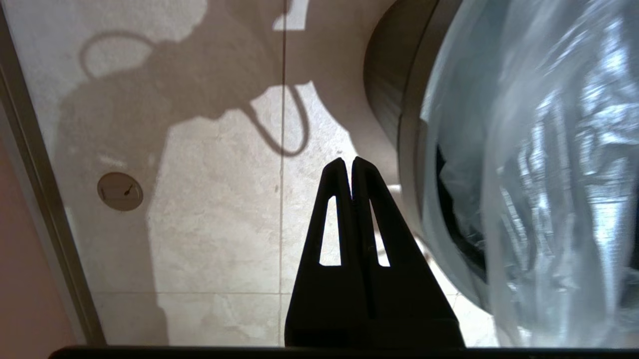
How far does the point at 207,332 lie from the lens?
0.574 metres

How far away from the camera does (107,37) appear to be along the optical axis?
0.381 m

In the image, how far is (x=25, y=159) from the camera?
39.5cm

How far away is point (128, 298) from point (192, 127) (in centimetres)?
31.3

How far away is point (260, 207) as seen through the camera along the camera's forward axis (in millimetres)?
483

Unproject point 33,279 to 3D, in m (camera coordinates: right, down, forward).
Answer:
(-0.354, 0.120, 0.413)

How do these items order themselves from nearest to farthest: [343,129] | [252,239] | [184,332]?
[343,129], [252,239], [184,332]

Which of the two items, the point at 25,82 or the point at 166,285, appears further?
the point at 166,285

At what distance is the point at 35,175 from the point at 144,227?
5.59 inches

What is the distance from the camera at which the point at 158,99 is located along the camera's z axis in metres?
0.414

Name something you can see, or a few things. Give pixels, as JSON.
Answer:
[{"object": "bag", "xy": [549, 174]}]

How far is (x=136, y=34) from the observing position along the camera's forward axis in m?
0.382

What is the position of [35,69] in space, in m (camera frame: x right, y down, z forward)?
(-0.329, -0.137, 0.388)

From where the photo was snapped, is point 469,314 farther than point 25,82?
Yes

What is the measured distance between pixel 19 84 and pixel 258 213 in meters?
0.322

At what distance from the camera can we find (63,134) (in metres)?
0.420

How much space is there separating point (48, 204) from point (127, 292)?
0.182 metres

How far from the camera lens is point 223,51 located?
0.398m
